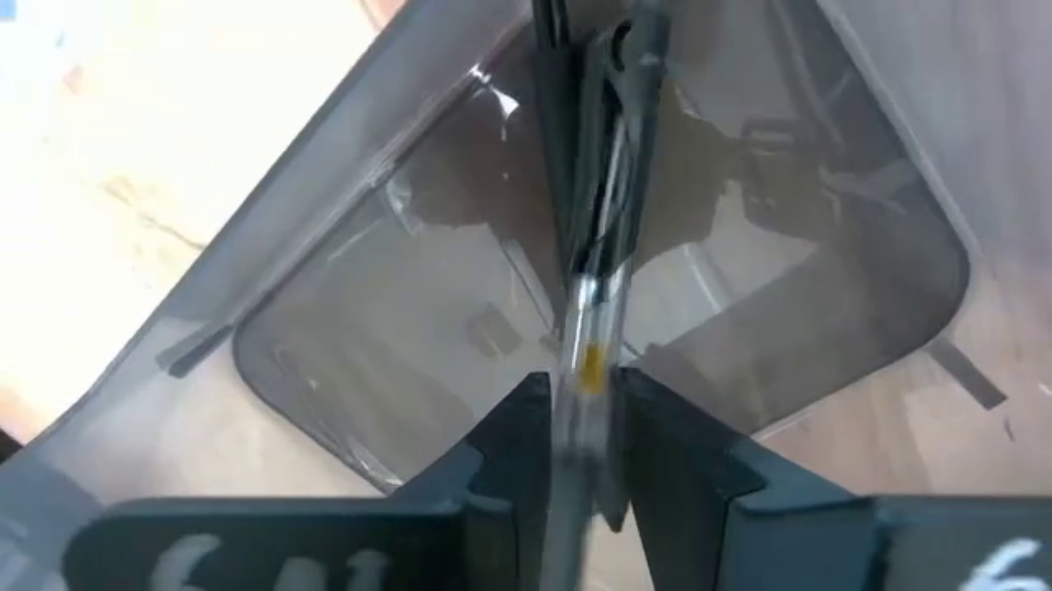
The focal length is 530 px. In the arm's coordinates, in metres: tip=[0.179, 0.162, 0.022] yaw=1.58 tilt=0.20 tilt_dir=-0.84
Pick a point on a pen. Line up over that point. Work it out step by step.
Pen: pixel (579, 335)
Spot straight below the gripper: (580, 393)
Error right in the image ≈ -0.001 m
Error up in the image ≈ 0.014 m
Image right, in the arm's axes = (cos(yaw), sin(yaw)) = (cos(1.58), sin(1.58)) = (-0.009, 1.000)
Image up, in the arm's axes = (-sin(yaw), cos(yaw)) = (-1.000, -0.009)
Move = error right × image right + error up × image up = -0.001 × (-0.009, 1.000) + 0.014 × (-1.000, -0.009) = (-0.014, -0.001) m
Goal = tip + move = (0.179, 0.162) + (-0.014, -0.001) = (0.165, 0.161) m
Distance to move = √((-0.014)² + (-0.001)²) = 0.014 m
Already lined up (within 0.02 m)? 0.014 < 0.02, so yes
